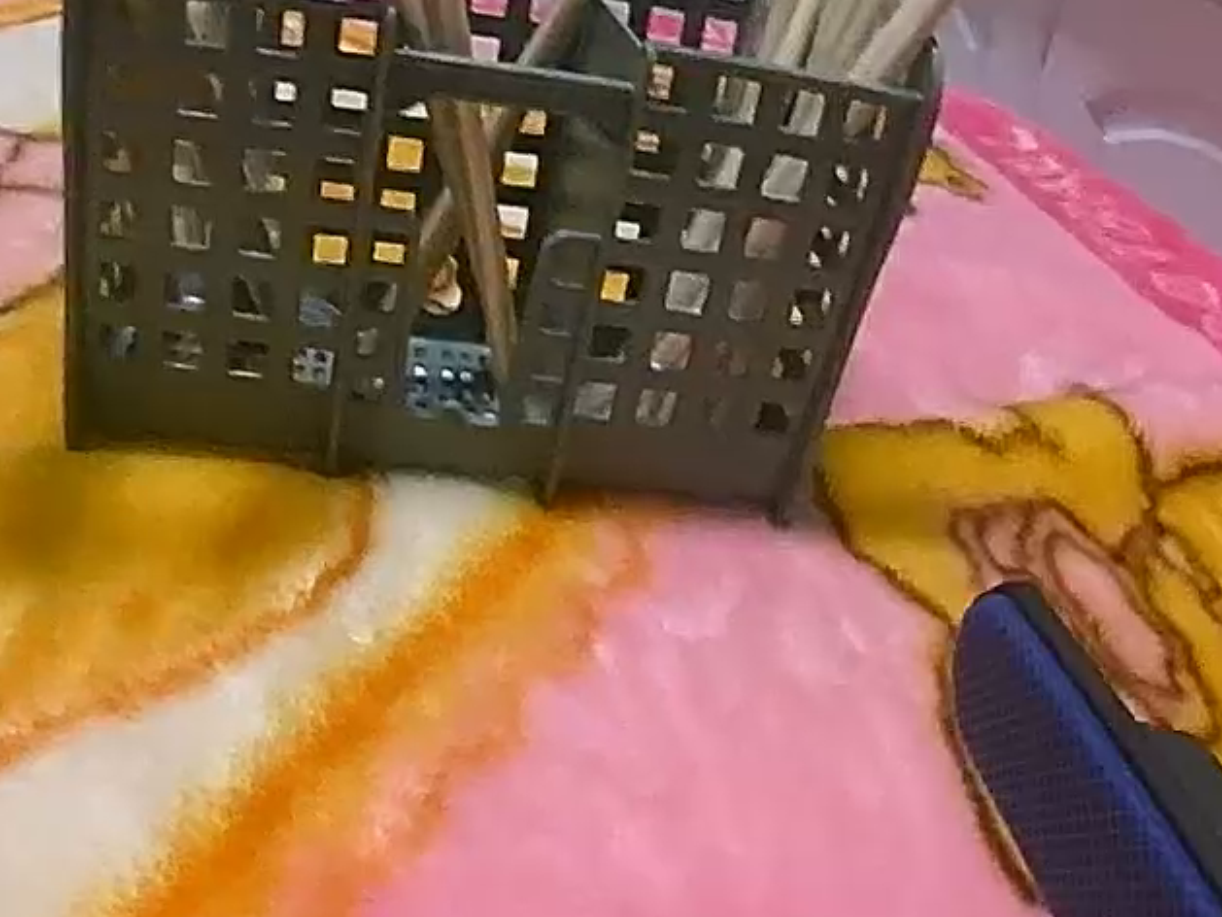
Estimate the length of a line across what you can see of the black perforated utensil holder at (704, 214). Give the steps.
True size: about 17.4 cm
Edges: (67, 119), (906, 204)
Apparent size = sqrt((906 - 67)^2 + (204 - 119)^2) = 843 px
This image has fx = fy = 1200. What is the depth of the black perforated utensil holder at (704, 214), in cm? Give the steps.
Depth = focal length * true size / apparent size = 1200 * 17.4 / 843 = 24.8 cm
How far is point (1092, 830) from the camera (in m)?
0.08
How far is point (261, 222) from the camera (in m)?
0.24
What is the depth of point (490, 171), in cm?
24.5
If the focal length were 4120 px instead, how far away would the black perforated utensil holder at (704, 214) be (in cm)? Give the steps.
Depth = focal length * true size / apparent size = 4120 * 17.4 / 843 = 85.0 cm
